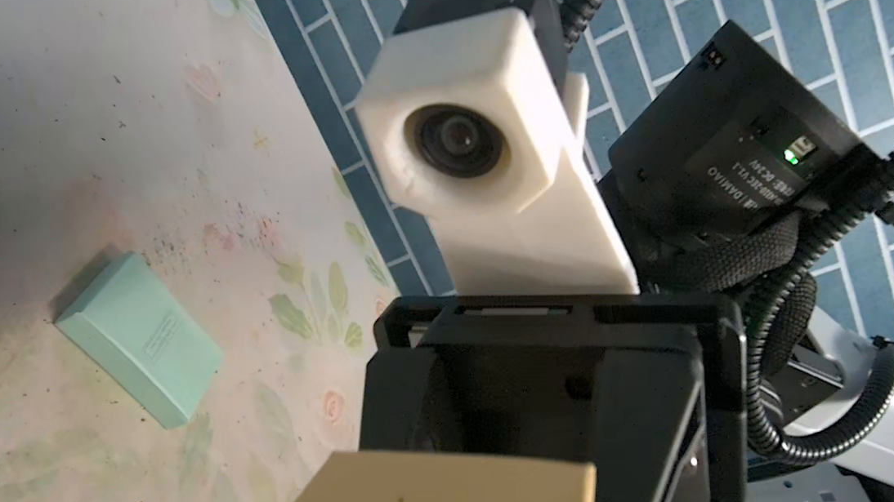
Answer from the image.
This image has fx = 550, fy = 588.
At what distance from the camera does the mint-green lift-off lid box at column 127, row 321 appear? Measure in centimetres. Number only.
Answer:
28
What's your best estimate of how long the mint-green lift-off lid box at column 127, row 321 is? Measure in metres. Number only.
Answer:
0.08
